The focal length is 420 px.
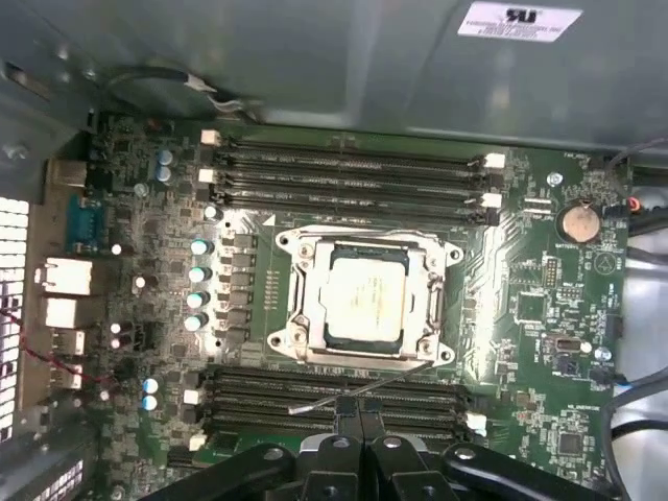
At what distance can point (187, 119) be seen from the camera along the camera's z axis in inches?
9.04

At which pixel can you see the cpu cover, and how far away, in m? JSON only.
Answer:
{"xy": [364, 249], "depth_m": 0.224}

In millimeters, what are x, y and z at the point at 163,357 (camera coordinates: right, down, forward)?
(-94, 57, 230)

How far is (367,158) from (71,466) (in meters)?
0.222

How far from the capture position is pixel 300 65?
0.532 feet

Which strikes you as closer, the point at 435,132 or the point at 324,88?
the point at 324,88

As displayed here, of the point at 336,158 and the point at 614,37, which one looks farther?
the point at 336,158

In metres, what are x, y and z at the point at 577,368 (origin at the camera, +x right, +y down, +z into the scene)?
(0.136, 0.063, 0.226)

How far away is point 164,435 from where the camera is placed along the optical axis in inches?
9.04

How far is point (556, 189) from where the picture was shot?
228 mm

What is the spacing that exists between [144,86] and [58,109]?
37mm

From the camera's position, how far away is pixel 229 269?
0.228m

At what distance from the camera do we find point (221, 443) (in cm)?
21.2

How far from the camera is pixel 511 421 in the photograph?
0.751 feet

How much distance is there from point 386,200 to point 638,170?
15.2 centimetres

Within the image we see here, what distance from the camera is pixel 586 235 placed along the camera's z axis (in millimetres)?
222

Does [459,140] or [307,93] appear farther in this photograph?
[459,140]

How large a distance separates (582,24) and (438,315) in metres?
0.146
